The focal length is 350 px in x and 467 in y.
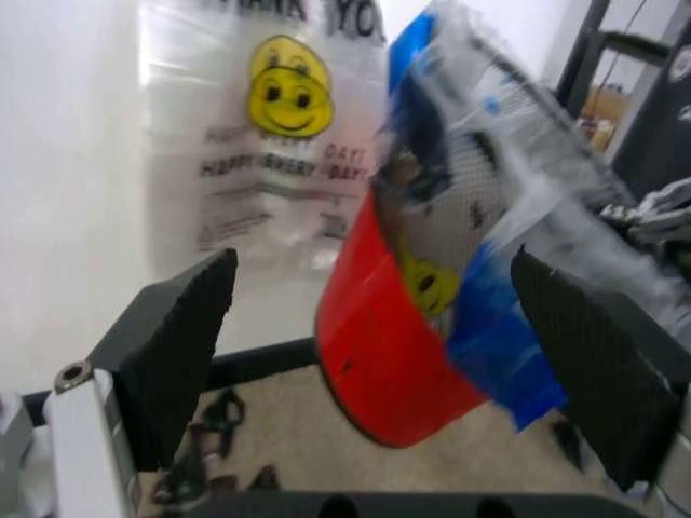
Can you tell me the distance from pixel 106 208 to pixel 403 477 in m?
0.499

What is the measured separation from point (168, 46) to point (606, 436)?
14.18 inches

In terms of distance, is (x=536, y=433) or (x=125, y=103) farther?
(x=536, y=433)

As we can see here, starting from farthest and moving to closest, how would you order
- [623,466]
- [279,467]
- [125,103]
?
[279,467] → [125,103] → [623,466]

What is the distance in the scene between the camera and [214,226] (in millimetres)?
409

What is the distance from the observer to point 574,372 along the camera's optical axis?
9.3 centimetres

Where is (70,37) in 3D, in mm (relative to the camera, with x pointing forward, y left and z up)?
(314, 246, 152)

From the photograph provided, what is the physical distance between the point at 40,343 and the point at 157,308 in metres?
0.451

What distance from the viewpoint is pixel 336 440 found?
57.0cm

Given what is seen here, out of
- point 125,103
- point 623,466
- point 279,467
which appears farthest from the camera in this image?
point 279,467

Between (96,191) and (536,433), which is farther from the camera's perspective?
(536,433)

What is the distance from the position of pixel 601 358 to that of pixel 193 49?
353mm

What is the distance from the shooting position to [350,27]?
0.389 metres

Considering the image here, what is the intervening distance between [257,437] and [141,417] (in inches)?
19.60

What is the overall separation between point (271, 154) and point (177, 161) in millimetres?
114

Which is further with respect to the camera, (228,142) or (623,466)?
(228,142)

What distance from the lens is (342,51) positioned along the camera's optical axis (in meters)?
0.398

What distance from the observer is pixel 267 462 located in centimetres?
51.3

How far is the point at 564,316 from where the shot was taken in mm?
97

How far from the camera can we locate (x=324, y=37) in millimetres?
390

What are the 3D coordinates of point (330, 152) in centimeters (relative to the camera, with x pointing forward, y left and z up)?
(43.9, 1.5, 10.2)

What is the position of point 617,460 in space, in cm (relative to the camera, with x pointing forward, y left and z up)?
(8.0, -6.3, -3.4)

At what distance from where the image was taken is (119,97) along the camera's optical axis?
1.148ft
